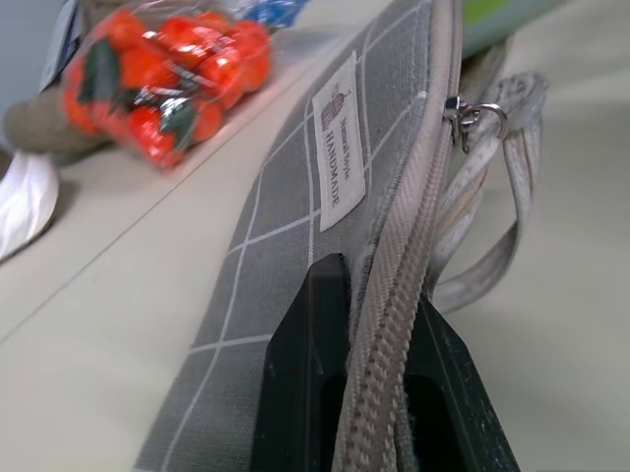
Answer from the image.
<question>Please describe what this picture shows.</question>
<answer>A dark gripper holds a grey zippered pouch with a white grid pattern above a pale surface, with a clear bag of orange-red items blurred in the background.</answer>
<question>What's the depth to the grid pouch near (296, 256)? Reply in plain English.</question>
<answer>It's 0.118 m away.</answer>
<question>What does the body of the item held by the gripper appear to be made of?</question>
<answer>Woven fabric.</answer>
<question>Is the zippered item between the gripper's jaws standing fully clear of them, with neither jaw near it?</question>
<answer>No, it is not.</answer>
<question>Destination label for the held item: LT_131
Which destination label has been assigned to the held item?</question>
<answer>The assigned destination label is LT_131.</answer>
